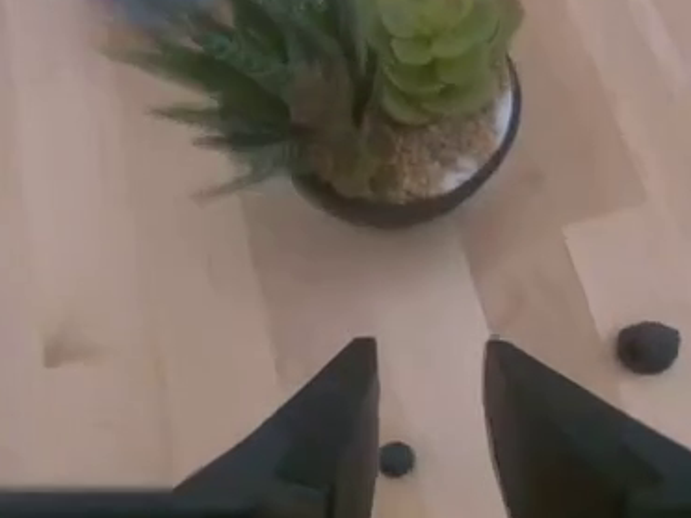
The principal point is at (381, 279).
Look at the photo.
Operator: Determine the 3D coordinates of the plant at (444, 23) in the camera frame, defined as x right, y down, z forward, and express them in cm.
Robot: (2.4, -9.1, 21.5)
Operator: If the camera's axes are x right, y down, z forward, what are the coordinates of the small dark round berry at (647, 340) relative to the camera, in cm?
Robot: (11.3, 2.7, 25.1)
